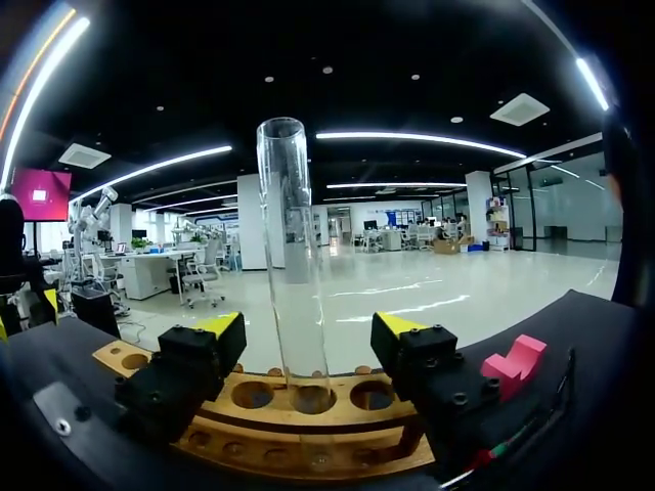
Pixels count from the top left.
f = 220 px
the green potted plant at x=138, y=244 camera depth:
3064 millimeters
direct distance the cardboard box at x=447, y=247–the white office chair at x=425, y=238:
813 millimeters
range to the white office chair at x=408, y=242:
6061 millimeters
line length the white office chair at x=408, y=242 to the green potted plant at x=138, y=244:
6809 millimeters
